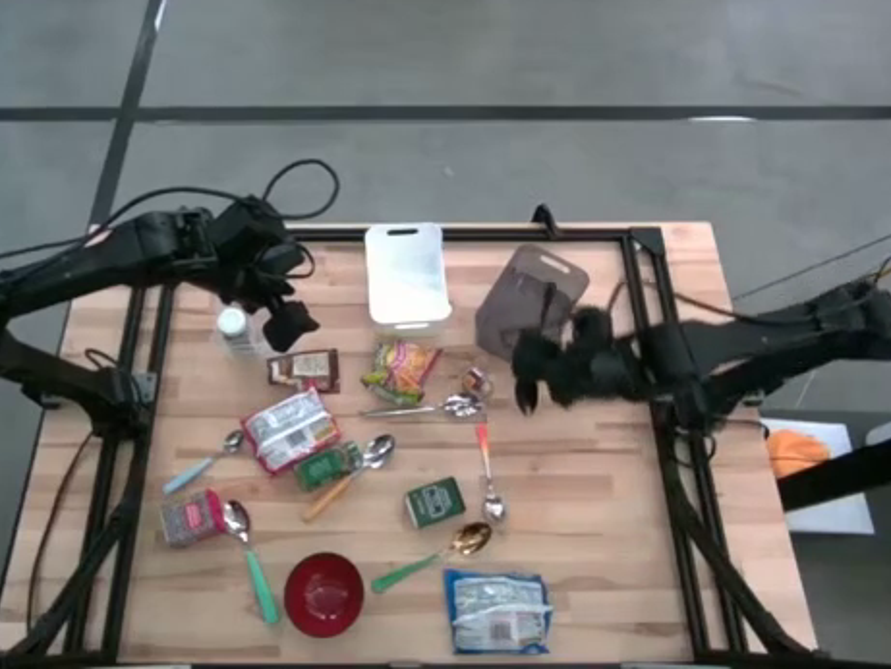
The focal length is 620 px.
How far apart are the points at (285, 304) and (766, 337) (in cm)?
55.1
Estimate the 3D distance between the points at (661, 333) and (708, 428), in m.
0.30
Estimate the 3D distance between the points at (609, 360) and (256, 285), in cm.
43.3
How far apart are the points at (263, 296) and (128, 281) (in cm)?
17.2
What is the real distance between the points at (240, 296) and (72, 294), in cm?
18.9
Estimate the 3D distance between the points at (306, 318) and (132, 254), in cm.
21.3
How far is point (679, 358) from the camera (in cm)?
67.4
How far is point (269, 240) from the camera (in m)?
0.70
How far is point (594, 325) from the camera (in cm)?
81.0
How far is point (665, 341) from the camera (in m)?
0.69
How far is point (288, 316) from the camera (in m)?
0.76
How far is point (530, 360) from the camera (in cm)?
79.5
